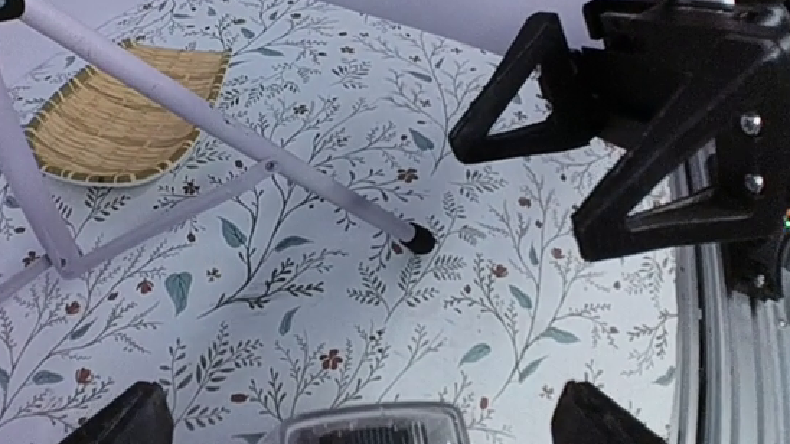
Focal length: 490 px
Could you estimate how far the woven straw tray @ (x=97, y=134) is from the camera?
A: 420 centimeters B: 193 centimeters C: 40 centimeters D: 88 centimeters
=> C: 40 centimeters
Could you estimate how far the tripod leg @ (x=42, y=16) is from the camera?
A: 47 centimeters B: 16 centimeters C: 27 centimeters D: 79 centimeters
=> B: 16 centimeters
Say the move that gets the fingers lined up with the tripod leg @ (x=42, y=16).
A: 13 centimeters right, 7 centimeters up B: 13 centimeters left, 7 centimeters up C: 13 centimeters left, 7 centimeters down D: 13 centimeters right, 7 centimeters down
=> B: 13 centimeters left, 7 centimeters up
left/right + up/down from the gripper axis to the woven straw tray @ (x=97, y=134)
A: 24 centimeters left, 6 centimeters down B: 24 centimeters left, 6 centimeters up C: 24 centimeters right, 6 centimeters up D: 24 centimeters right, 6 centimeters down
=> A: 24 centimeters left, 6 centimeters down
